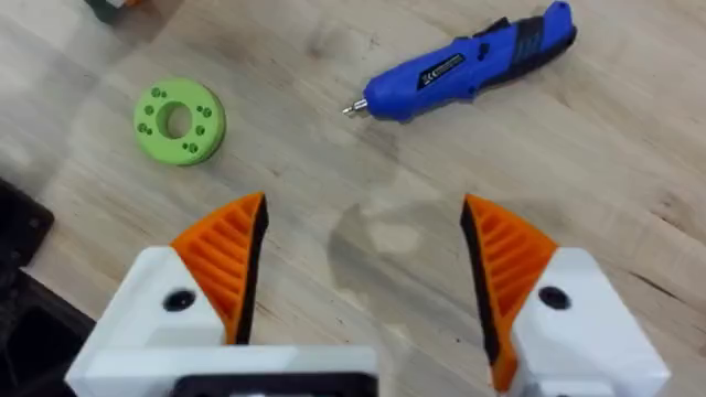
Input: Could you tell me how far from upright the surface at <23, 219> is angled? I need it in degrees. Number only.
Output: 76
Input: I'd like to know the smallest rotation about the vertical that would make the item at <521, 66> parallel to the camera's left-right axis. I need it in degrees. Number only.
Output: 26
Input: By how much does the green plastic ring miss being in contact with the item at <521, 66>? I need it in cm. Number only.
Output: 25.4
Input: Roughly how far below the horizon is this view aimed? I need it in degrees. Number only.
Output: 85
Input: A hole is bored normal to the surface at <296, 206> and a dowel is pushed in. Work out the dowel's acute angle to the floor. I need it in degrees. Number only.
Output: 90
